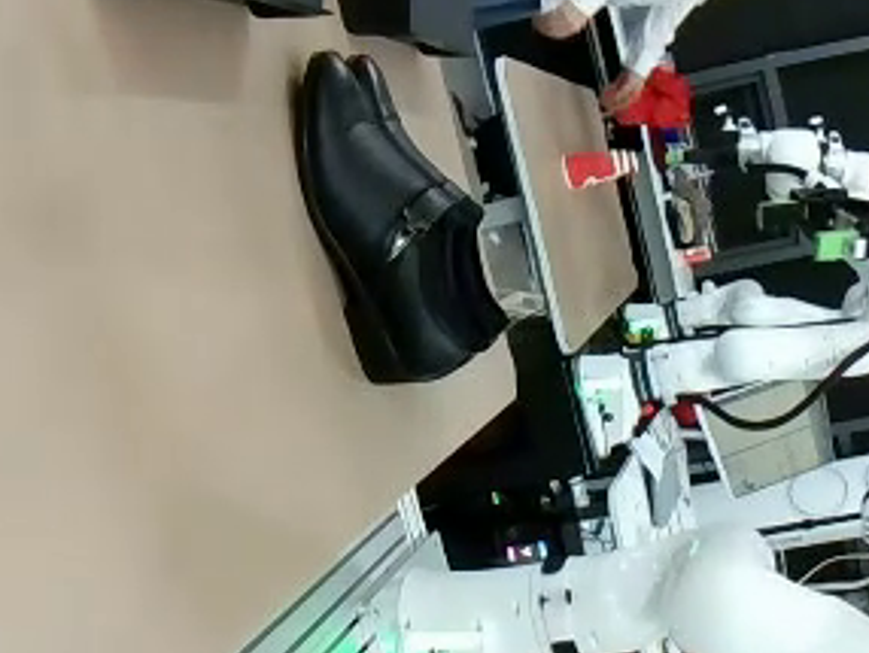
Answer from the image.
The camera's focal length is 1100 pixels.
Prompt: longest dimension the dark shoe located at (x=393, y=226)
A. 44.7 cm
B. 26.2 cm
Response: B. 26.2 cm

